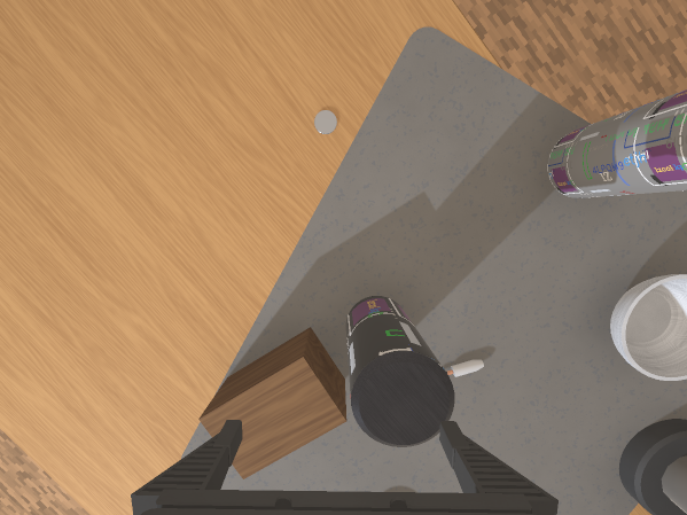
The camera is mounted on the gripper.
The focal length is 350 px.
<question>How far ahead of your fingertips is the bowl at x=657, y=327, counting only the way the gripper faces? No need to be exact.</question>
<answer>15 cm</answer>
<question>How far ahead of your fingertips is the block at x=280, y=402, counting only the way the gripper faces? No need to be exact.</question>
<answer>9 cm</answer>
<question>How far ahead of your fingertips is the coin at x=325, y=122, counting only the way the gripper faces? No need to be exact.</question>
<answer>16 cm</answer>
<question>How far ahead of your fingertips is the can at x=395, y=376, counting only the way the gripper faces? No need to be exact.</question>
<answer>2 cm</answer>
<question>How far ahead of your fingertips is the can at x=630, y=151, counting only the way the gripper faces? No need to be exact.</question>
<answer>7 cm</answer>
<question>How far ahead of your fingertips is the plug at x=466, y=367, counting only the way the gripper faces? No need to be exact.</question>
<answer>15 cm</answer>
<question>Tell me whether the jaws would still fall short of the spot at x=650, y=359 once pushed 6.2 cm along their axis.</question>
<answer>yes</answer>
